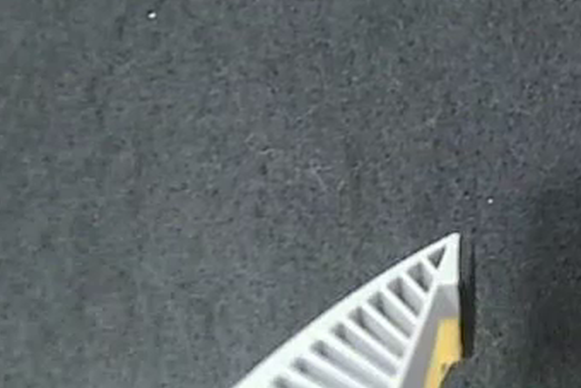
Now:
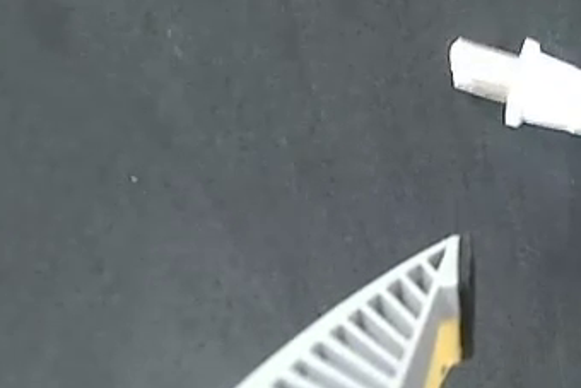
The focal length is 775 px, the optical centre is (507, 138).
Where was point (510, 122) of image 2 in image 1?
out of view
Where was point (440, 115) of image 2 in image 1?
out of view
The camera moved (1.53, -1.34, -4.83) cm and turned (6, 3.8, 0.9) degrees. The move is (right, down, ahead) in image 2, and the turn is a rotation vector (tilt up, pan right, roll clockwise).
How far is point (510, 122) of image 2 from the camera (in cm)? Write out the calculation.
Match in image 1: out of view, so can't triangulate
Estimated depth ≈ 19.2 cm
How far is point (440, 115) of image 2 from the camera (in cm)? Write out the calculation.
Match in image 1: out of view, so can't triangulate
Estimated depth ≈ 19.7 cm
